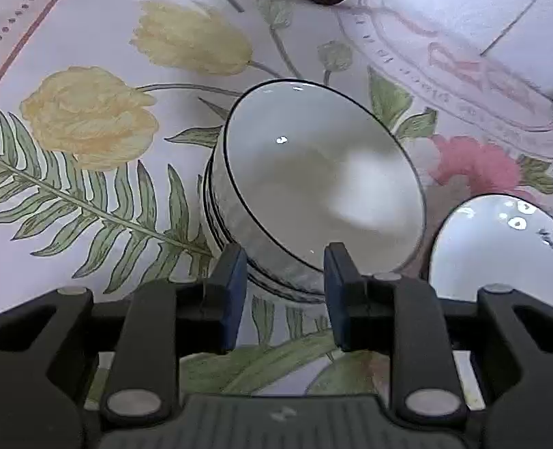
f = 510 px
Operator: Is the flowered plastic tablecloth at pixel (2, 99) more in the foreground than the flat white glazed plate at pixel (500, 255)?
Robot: yes
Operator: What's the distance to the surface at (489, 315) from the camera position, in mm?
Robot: It's roughly 87 mm from the lens.
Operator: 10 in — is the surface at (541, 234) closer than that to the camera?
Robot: no
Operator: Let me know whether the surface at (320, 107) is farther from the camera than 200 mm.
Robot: yes
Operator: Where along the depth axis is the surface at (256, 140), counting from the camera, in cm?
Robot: Maybe 26.9 cm.
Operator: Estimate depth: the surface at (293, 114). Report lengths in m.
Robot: Roughly 0.278 m.
